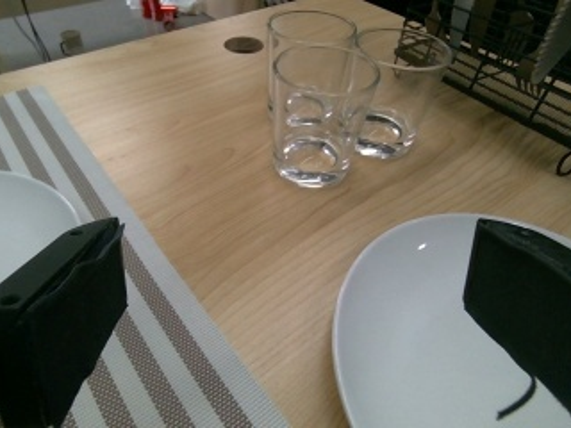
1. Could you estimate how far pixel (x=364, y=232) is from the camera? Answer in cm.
Close to 28.0 cm.
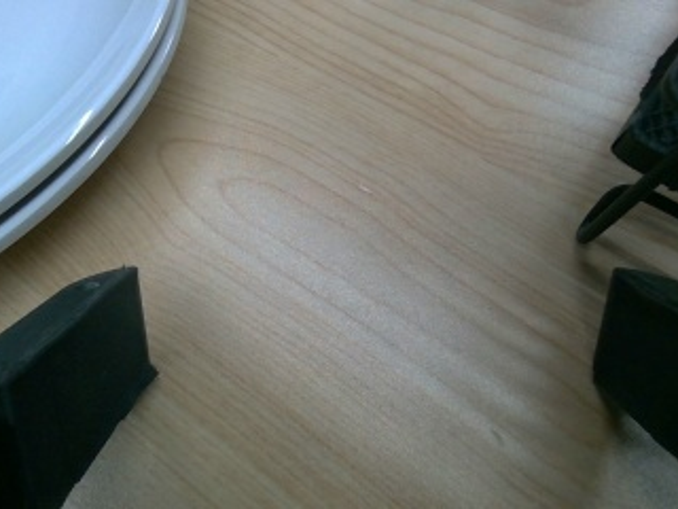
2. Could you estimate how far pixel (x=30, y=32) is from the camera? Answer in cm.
Close to 13.5 cm.
